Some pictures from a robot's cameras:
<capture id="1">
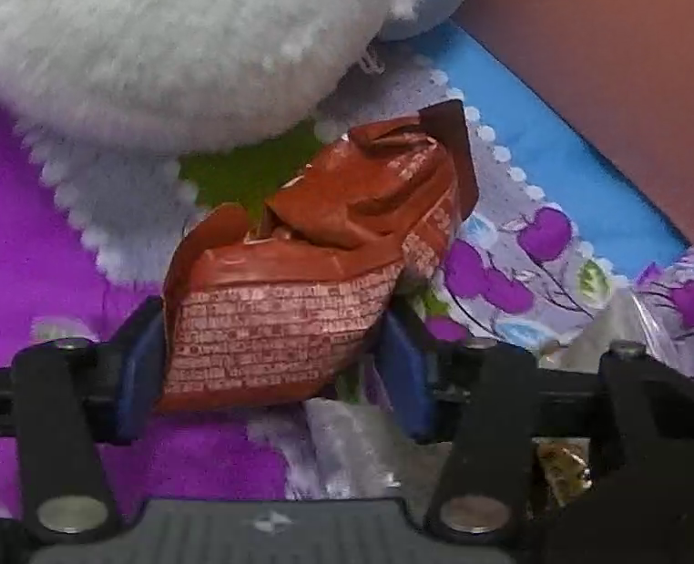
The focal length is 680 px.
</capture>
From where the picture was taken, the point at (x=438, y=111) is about 172 mm away.
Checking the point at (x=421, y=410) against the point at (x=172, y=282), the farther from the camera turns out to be the point at (x=172, y=282).
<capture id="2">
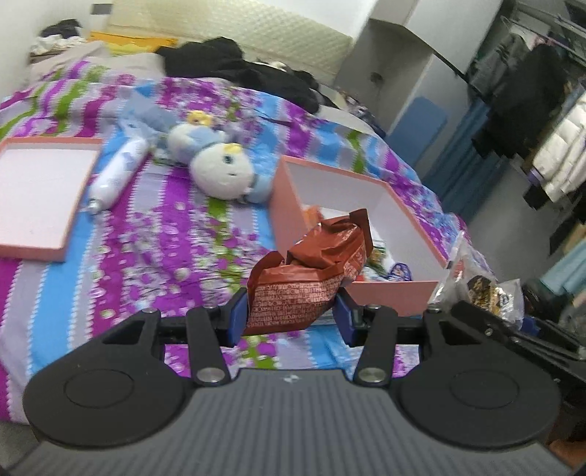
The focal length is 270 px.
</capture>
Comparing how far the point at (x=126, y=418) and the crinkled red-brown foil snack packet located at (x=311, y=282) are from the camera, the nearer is the point at (x=126, y=418).
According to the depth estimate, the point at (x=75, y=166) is 448 mm from the camera.
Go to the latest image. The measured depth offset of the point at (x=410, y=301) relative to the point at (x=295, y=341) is 73 mm.
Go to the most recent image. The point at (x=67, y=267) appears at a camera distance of 305 mm.
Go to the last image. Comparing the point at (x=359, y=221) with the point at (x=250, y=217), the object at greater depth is the point at (x=250, y=217).
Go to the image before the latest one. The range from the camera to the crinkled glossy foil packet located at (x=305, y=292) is 143 mm.
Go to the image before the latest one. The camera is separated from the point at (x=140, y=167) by 197 mm.
